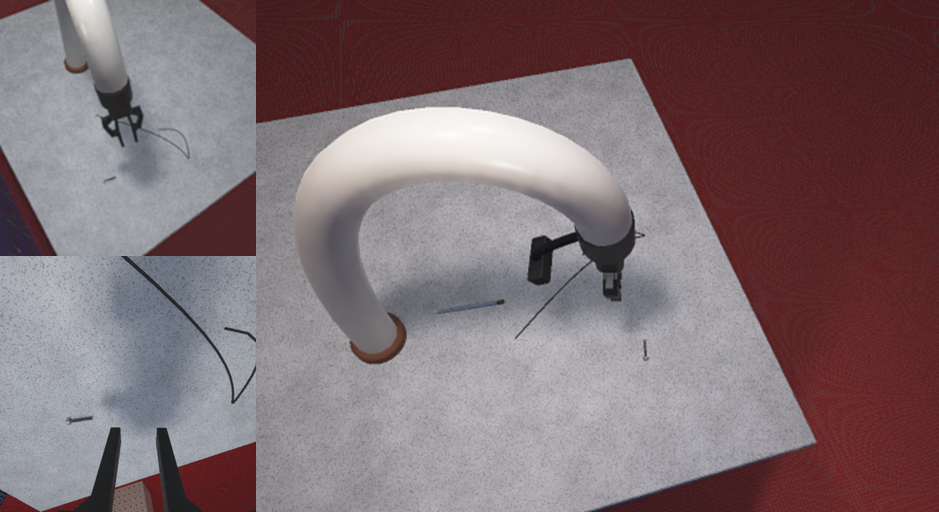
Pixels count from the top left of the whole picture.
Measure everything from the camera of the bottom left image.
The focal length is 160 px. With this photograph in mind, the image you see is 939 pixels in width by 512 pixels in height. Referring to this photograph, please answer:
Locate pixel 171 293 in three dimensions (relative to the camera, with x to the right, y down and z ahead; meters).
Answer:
(0.045, -0.092, 0.158)

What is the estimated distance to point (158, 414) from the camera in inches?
9.60

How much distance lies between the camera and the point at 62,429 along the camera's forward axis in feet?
0.791

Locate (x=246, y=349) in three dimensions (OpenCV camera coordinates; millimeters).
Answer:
(157, -45, 199)

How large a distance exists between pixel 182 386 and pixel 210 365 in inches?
1.87

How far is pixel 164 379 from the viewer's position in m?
0.211

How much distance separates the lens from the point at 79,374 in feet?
0.644

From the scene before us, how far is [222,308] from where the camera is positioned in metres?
0.169

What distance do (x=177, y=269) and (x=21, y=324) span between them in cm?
16.2

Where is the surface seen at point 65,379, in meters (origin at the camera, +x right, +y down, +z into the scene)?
(-0.076, -0.005, 0.199)

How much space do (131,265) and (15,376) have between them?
174mm

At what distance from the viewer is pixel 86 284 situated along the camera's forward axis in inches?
5.87

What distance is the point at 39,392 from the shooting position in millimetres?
205

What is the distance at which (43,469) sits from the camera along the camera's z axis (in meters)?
0.286

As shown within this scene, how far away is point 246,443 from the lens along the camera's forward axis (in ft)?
1.020
